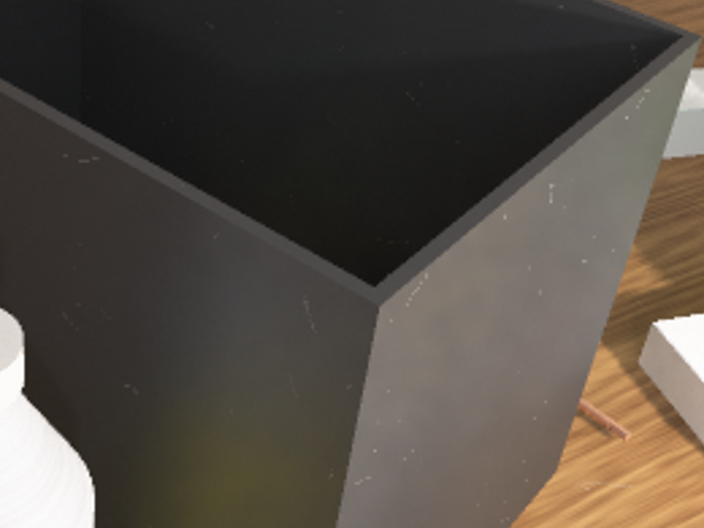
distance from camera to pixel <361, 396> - 318 millimeters
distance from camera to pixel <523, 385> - 452 millimeters
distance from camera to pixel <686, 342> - 612 millimeters
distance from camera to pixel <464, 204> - 527 millimeters
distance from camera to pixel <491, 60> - 486 millimeters
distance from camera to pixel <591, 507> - 560 millimeters
